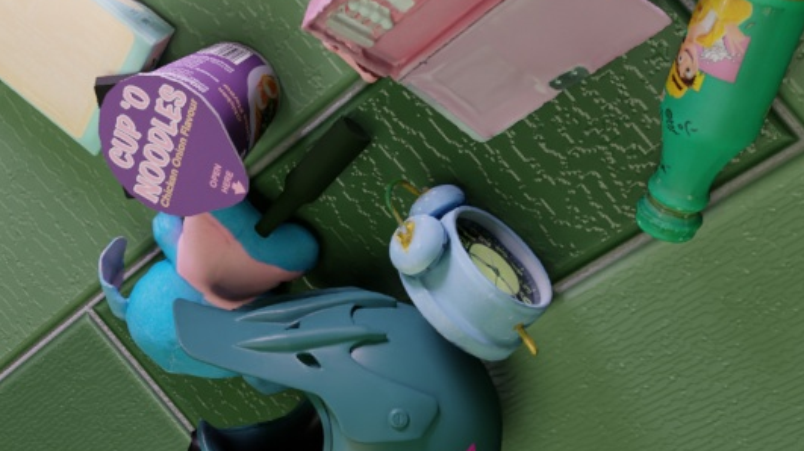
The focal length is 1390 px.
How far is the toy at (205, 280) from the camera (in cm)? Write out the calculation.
Opposite edges: (98, 262), (316, 262)
True span across the view ≈ 19.1 cm
Span in the image = 316 - 98 = 218 px
Depth = focal length · true span / span in the image = 1390 · 19.1 / 218 = 121.8 cm
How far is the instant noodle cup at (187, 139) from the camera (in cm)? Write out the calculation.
Opposite edges: (96, 91), (281, 91)
True span across the view ≈ 14.9 cm
Span in the image = 281 - 96 = 185 px
Depth = focal length · true span / span in the image = 1390 · 14.9 / 185 = 112.0 cm
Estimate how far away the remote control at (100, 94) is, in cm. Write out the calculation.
Opposite edges: (124, 74), (125, 198)
True span across the view ≈ 10.7 cm
Span in the image = √((125 - 124)² + (198 - 74)²) = 124 px
Depth = focal length · true span / span in the image = 1390 · 10.7 / 124 = 119.9 cm
